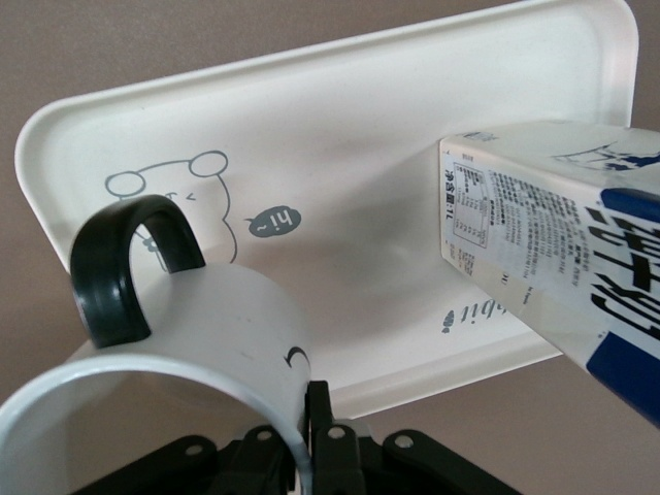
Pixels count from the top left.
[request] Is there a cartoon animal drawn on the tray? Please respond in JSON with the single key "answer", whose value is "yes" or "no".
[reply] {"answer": "yes"}
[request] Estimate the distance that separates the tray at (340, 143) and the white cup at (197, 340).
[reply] 0.132 meters
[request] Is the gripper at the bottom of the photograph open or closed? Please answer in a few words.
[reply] Closed, or nearly so.
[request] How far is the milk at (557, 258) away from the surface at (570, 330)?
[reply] 0.029 meters
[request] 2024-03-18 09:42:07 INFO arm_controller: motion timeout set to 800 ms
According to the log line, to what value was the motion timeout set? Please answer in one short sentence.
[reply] The motion timeout was set to 800 ms.
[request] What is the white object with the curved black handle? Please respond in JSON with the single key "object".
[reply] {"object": "mug"}
